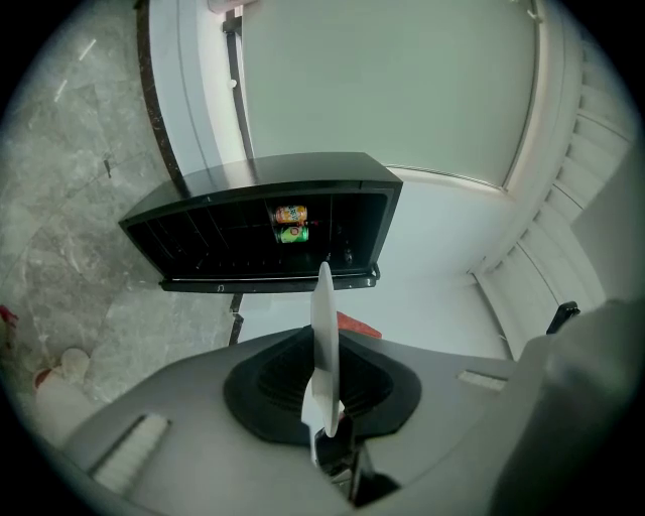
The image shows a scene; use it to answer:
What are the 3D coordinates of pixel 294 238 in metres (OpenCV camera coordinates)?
(-0.117, -0.066, 0.594)

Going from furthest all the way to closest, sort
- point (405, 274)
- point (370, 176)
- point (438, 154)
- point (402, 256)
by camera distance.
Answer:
point (405, 274), point (402, 256), point (438, 154), point (370, 176)

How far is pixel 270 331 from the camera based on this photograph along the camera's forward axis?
48.03 inches

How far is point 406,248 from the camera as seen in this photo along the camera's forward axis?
3.565ft

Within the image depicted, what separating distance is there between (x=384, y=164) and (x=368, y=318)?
3.955 ft

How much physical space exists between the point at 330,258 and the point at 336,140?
2.134 feet

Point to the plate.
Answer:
(324, 324)

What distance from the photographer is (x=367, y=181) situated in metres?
0.334

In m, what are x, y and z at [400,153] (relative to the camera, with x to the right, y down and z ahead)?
(0.455, -0.606, 0.757)

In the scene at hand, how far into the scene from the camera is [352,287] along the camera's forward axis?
57.4 centimetres

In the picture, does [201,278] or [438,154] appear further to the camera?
[438,154]

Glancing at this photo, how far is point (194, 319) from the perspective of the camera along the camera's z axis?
0.770 meters

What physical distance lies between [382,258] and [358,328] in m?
1.104

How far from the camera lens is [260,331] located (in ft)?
3.987

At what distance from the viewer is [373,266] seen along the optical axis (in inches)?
22.71

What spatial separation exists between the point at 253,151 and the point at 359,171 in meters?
0.729

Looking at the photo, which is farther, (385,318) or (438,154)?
(385,318)

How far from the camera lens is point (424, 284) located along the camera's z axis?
144.5 centimetres

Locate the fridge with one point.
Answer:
(252,201)
